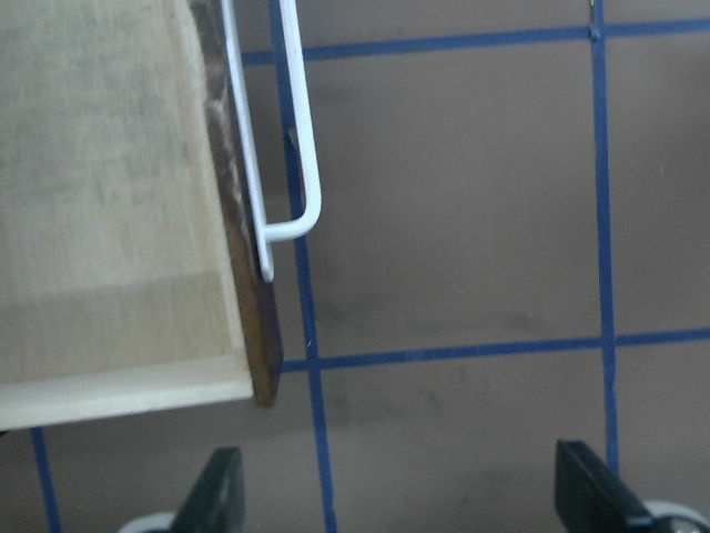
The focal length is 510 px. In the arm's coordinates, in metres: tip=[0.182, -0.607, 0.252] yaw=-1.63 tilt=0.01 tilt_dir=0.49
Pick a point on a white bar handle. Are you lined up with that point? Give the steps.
White bar handle: pixel (290, 230)
Going straight down, the gripper lands at: (375, 313)
Offset right in the image ~ -0.045 m
Offset up in the image ~ 0.069 m
Image right, in the arm's axes = (cos(yaw), sin(yaw)) = (cos(-1.63), sin(-1.63)) = (-0.059, -0.998)
Image up, in the arm's axes = (-sin(yaw), cos(yaw)) = (0.998, -0.059)
Move = offset right * image right + offset up * image up = -0.045 * (-0.059, -0.998) + 0.069 * (0.998, -0.059) = (0.072, 0.041) m
Goal = tip + move = (0.182, -0.607) + (0.072, 0.041) = (0.254, -0.566) m
Distance to move = sqrt(0.072**2 + 0.041**2) = 0.083 m
Lined up (within 0.02 m)? 0.083 >= 0.02, so no
